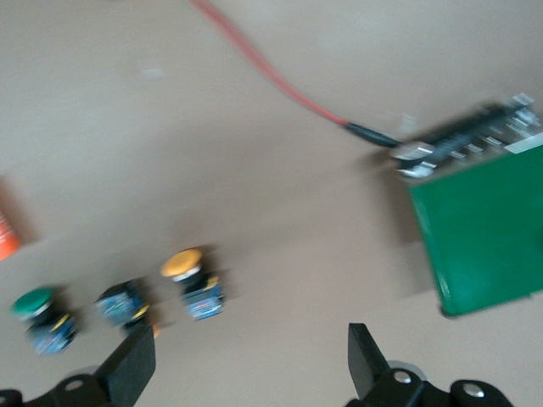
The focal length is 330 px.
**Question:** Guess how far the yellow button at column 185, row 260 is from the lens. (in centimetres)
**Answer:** 35.9

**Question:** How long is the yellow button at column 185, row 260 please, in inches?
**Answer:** 1.9

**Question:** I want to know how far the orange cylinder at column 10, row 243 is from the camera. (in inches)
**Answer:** 14.1

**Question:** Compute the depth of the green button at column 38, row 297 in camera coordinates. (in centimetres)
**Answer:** 38.9

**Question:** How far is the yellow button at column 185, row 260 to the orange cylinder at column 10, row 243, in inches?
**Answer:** 7.7

